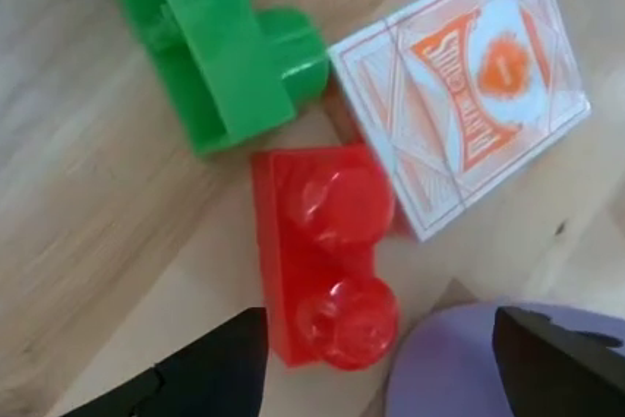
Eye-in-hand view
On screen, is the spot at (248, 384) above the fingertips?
No.
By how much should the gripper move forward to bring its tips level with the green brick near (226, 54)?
The green brick near (226, 54): 0.018 m.
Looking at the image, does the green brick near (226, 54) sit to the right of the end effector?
no
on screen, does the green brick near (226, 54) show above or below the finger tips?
In the image, the green brick near (226, 54) is above the finger tips.
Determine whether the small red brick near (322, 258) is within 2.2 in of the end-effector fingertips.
yes
